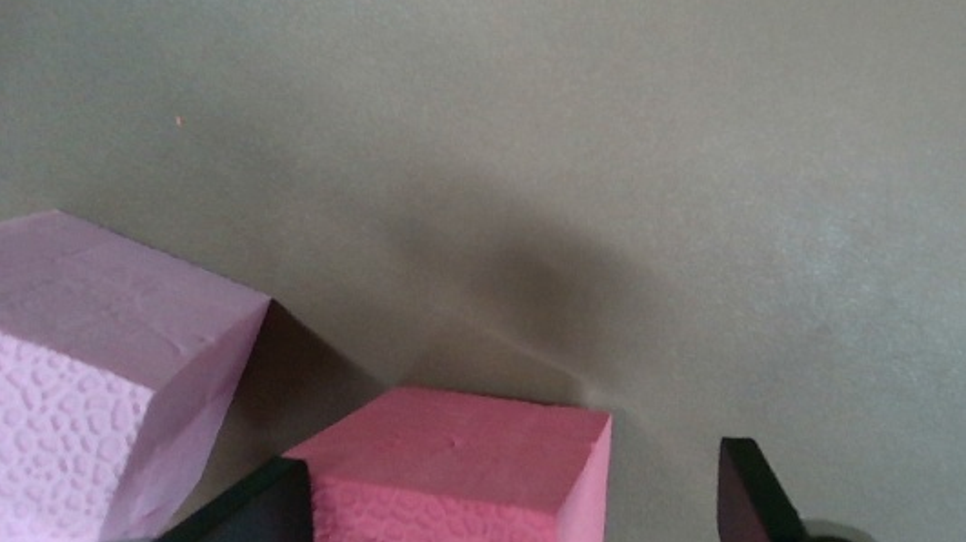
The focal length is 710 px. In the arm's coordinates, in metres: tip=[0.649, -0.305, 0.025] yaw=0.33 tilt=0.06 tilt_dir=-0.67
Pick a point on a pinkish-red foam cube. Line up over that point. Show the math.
Pinkish-red foam cube: at (452, 531)
Where the gripper would land: (512, 478)
Error right in the image ≈ -0.010 m
Error up in the image ≈ 0.005 m, after correcting for the viewing angle (in raw pixels, the point is below the landing spot)
Image right, in the arm's axes = (cos(yaw), sin(yaw)) = (cos(0.33), sin(0.33)) = (0.946, 0.324)
Image up, in the arm's axes = (-sin(yaw), cos(yaw)) = (-0.324, 0.946)
Move = error right × image right + error up × image up = -0.010 × (0.946, 0.324) + 0.005 × (-0.324, 0.946) = (-0.011, 0.001) m
Goal = tip + move = (0.649, -0.305) + (-0.011, 0.001) = (0.638, -0.304) m
Length of the move = √((-0.011)² + 0.001²) = 0.011 m
Lined up already (within 0.02 m)? 0.011 < 0.02, so yes
